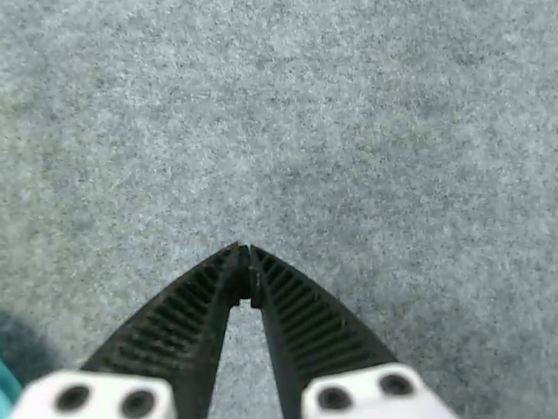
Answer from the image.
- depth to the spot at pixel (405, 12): 18.4 cm
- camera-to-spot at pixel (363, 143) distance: 17.6 cm
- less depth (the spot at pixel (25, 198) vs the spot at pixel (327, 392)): The spot at pixel (327, 392)
